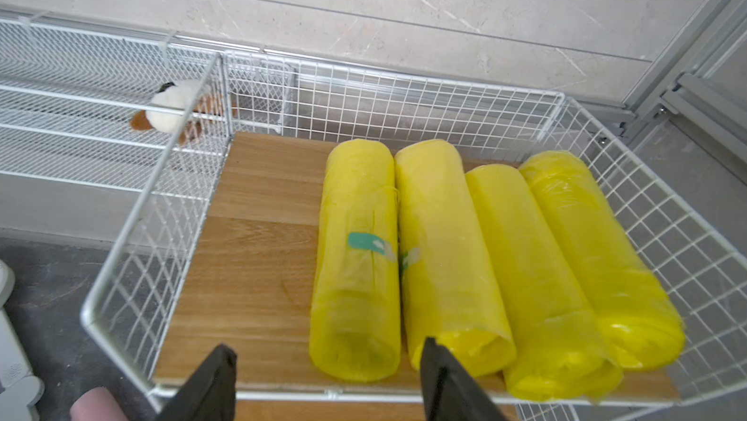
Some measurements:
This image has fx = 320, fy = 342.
With respect to the gripper tips, the lateral displacement of the yellow roll located at 641,322 is 15 cm right.
Measured from the fingertips, the teal sticker located at 366,241 is 7 cm away.
Measured along the approach axis, the fingertips are short of the yellow roll located at 641,322 by 5 cm.
